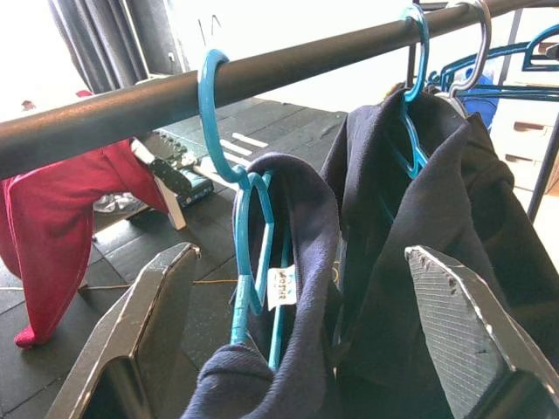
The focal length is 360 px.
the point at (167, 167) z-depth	114 cm
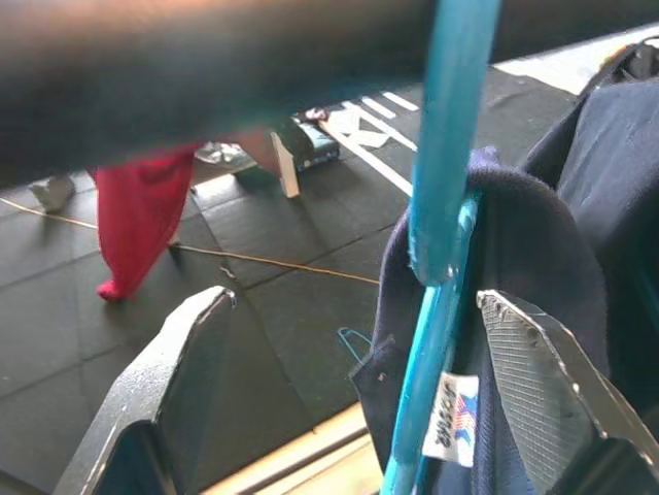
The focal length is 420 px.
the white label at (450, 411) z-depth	14 cm
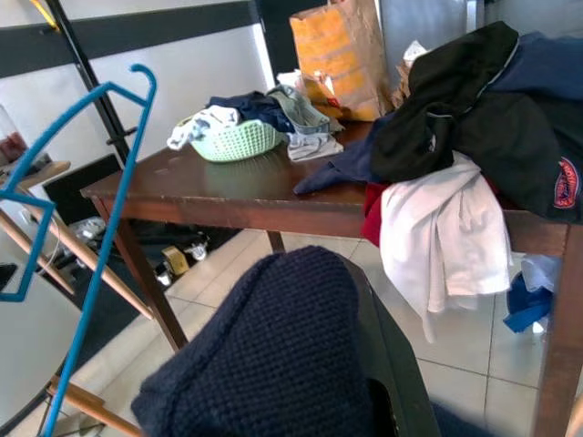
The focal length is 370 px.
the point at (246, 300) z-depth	7 cm
